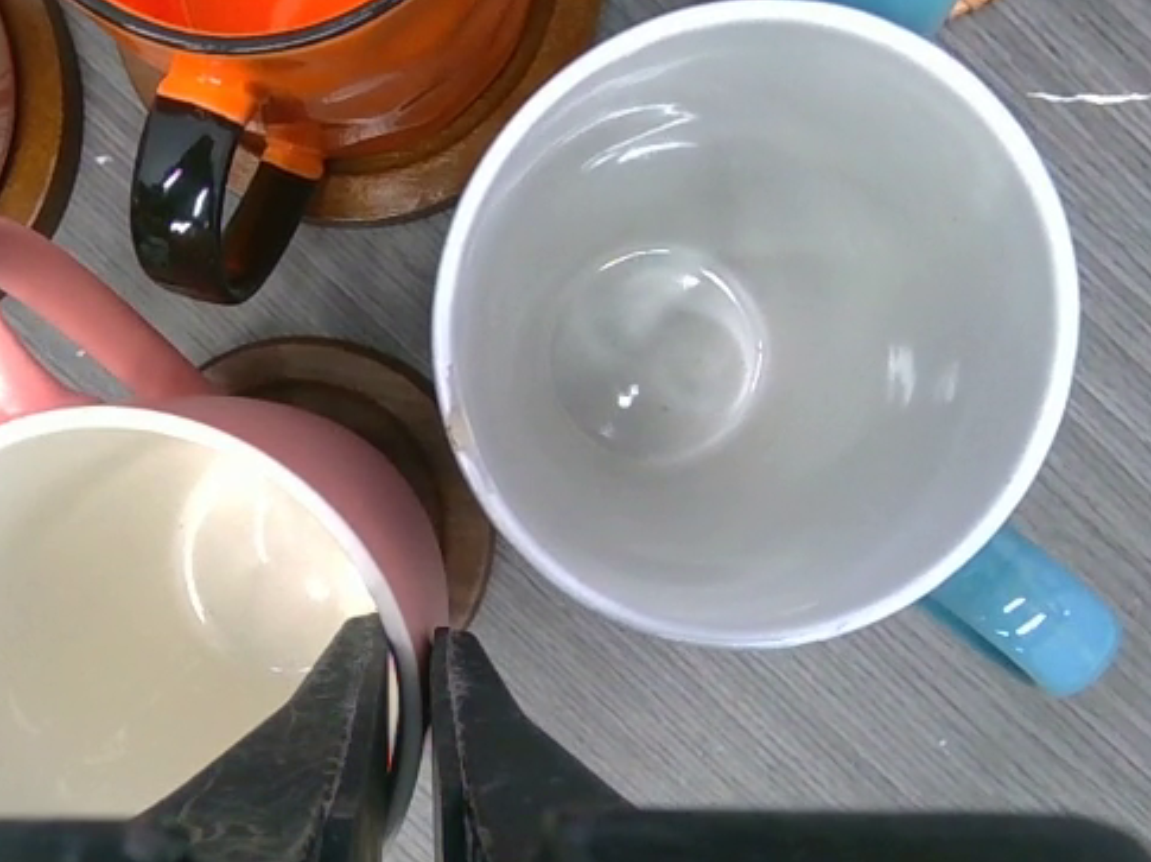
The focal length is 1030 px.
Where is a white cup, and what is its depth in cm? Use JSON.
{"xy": [779, 191], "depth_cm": 15.6}
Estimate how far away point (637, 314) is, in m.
0.232
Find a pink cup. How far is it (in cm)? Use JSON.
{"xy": [122, 563], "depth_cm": 18.0}
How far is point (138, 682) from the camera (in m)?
0.182
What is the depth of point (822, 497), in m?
0.152
